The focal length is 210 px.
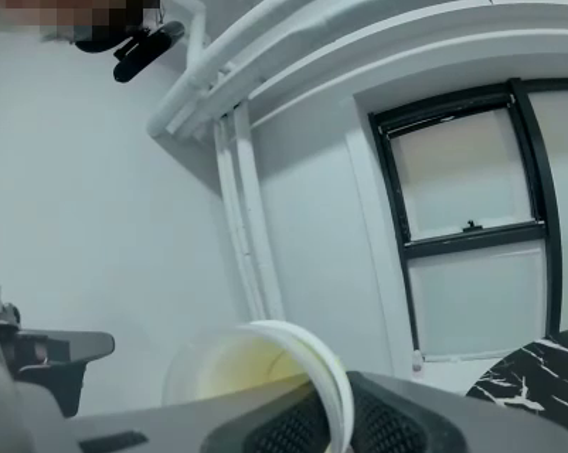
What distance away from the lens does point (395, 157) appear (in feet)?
4.05

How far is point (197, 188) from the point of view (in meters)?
1.57

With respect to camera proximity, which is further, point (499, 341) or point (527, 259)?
point (499, 341)

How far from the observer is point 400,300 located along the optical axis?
0.96 metres

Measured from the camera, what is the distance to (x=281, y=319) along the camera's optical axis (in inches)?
44.86

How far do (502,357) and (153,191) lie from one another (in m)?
2.45

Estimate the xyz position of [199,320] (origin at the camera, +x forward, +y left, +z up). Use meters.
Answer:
(1.292, 0.565, -0.574)

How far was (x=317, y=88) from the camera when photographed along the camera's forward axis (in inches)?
47.14

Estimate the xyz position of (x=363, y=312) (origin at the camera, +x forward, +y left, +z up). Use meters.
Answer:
(1.060, -0.429, -0.470)

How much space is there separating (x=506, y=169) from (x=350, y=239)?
1.03 meters

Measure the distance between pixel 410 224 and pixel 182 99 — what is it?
1525mm

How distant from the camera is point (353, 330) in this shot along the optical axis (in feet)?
3.60

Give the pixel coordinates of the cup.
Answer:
(257, 382)

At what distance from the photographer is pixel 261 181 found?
1.47 metres

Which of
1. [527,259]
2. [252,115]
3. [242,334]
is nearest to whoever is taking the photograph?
[242,334]

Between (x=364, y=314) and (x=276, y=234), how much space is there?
738mm

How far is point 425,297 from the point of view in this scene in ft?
3.61
